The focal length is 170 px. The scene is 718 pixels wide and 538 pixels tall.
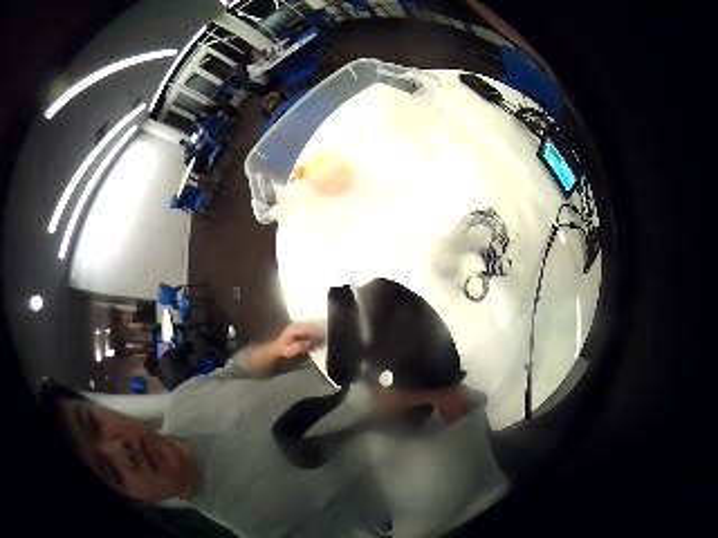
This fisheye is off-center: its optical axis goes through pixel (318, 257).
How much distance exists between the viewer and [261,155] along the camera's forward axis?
0.460 m

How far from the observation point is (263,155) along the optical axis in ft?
1.520

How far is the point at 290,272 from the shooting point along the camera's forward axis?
498 mm

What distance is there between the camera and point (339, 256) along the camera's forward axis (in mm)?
420

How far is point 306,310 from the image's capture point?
443mm

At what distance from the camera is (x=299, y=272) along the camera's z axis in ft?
1.572

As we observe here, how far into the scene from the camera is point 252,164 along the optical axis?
17.42 inches
